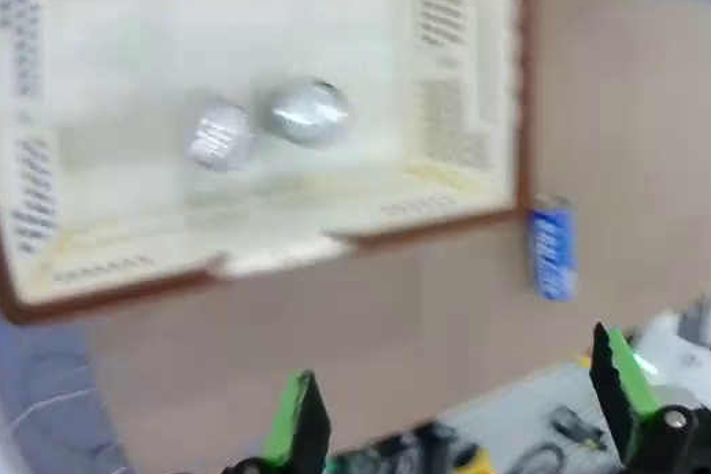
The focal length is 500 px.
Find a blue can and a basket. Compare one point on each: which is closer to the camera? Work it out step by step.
Blue can: at (551, 222), depth ≈ 61.3 cm
Basket: at (137, 3), depth ≈ 37.7 cm
Depths: 37.7 < 61.3
Answer: basket
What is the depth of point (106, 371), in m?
0.435
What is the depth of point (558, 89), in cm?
62.3
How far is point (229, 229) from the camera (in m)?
0.371
